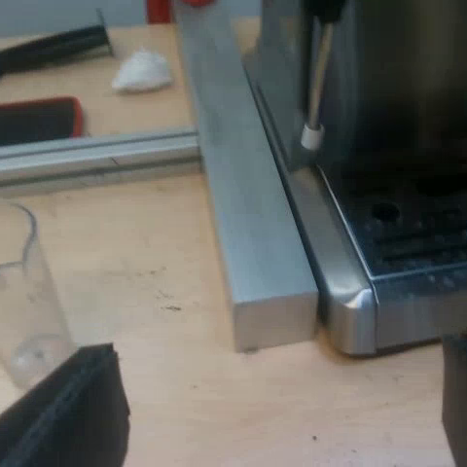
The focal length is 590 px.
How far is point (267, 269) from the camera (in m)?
0.356
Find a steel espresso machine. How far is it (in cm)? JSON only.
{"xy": [414, 114], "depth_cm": 41.3}
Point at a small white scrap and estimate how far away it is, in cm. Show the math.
Location: (144, 72)
Opposite edges: (118, 72), (168, 66)
Size in the image = √((168 - 118)² + (72 - 66)²) = 50 px
Actual size ≈ 4.8 cm
Distance from the camera = focal length × actual size / size in the image = 590 × 4.8 / 50 = 56.6 cm
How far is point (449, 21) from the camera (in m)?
0.367
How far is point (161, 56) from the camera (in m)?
0.581
